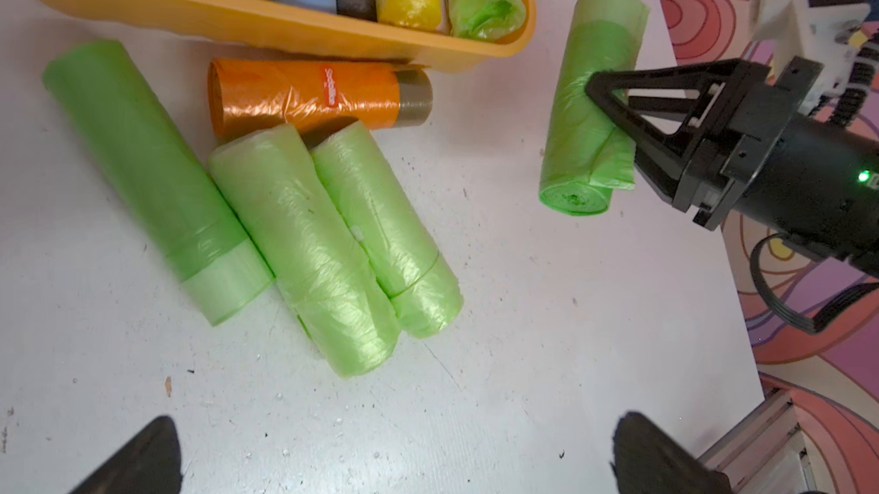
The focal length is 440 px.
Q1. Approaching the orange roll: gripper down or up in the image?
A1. up

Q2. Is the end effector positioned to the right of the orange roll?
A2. yes

